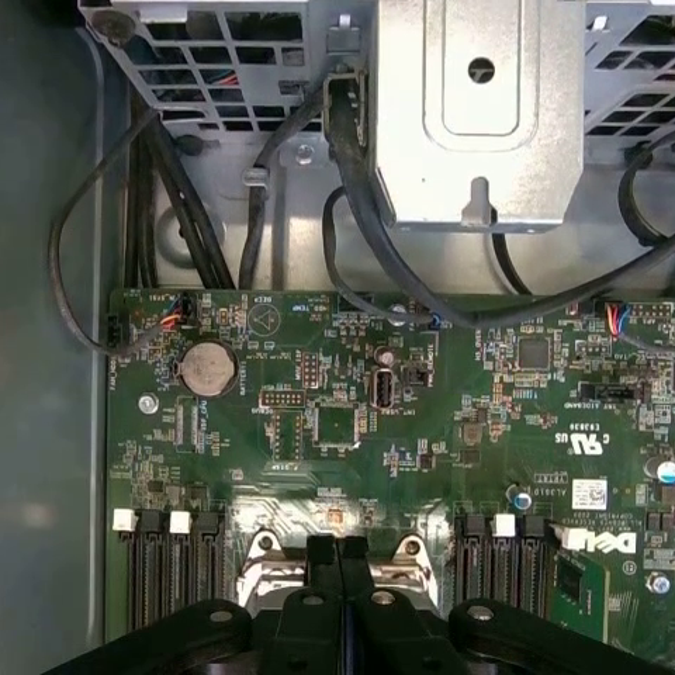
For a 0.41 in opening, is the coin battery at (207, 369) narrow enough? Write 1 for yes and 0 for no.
0
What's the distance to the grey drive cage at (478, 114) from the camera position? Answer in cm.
12.9 cm
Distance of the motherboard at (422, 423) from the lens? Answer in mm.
211 mm
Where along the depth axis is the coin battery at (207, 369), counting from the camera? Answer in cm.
20.8 cm
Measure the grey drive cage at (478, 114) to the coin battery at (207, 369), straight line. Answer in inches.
5.0 in
